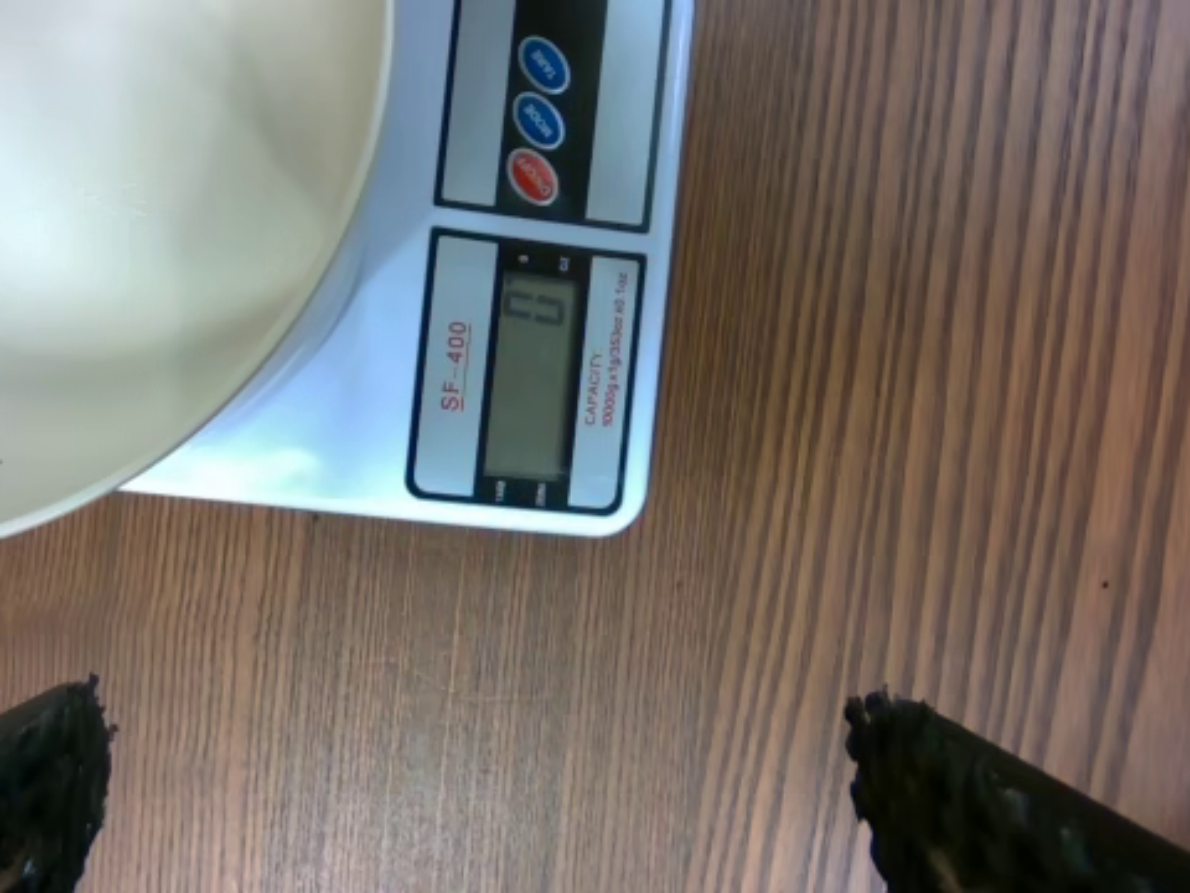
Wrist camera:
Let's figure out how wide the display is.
Approximately 2.0 cm
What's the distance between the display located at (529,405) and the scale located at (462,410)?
Approximately 1.7 cm
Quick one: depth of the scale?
Approximately 20.2 cm
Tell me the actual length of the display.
Approximately 5.0 cm
